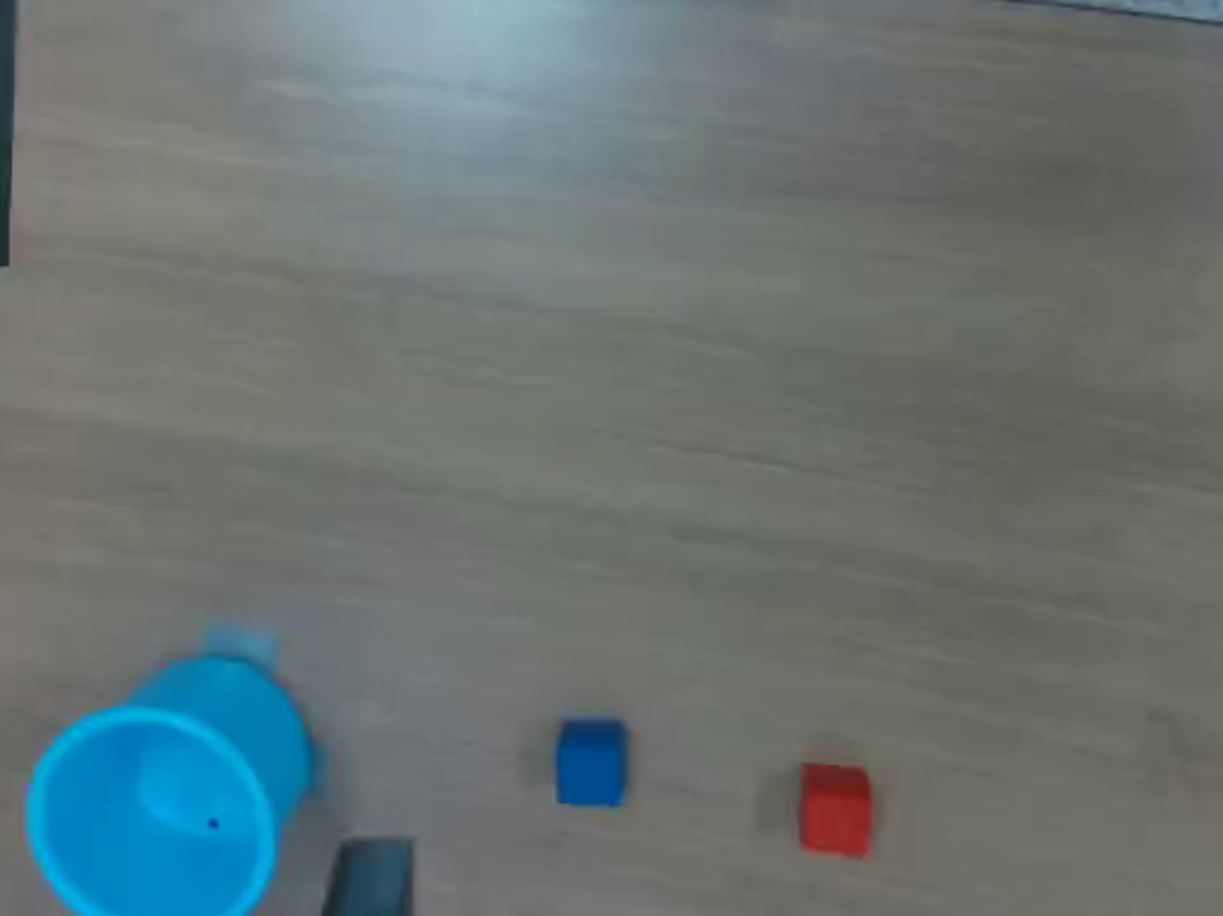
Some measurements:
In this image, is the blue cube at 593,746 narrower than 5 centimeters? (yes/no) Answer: yes
